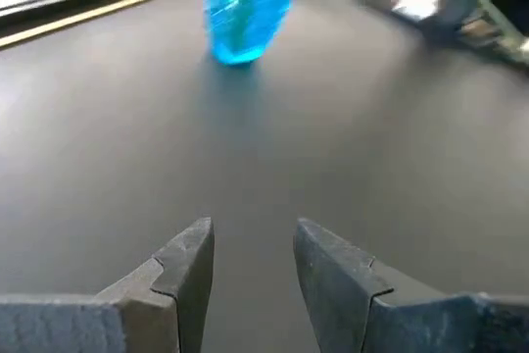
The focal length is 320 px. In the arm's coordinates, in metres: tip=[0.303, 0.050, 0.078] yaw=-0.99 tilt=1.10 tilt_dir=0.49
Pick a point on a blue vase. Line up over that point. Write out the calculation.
Blue vase: pixel (246, 28)
Going straight down, the gripper lands at: (217, 321)
Offset right in the picture ≈ 0.014 m
Offset up in the picture ≈ 0.268 m
Picture right, in the arm's axes = (cos(yaw), sin(yaw)) = (cos(-0.99), sin(-0.99)) = (0.549, -0.836)
Picture up, in the arm's axes = (-sin(yaw), cos(yaw)) = (0.836, 0.549)
Move = offset right × picture right + offset up × picture up = 0.014 × (0.549, -0.836) + 0.268 × (0.836, 0.549) = (0.232, 0.135) m
Target = tip + move = (0.303, 0.050) + (0.232, 0.135) = (0.535, 0.185) m
Distance to move = √(0.232² + 0.135²) = 0.268 m
Lined up before the move (within 0.02 m)? 0.268 ≥ 0.02, so no
